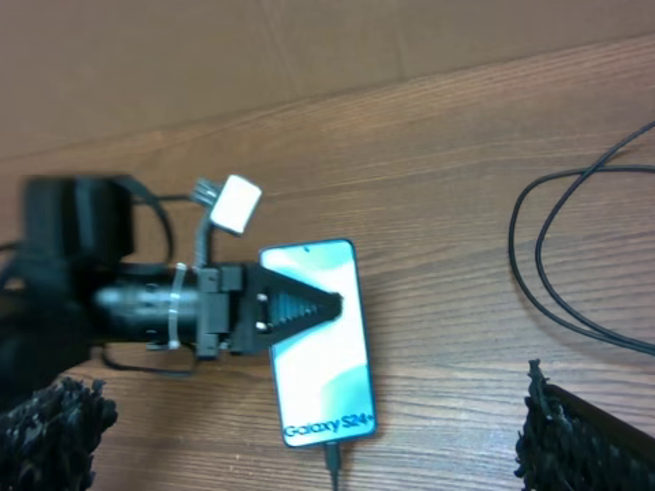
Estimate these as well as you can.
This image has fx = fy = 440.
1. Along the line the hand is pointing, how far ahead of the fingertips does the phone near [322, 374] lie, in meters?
0.201 m
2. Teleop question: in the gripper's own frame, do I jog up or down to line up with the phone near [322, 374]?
down
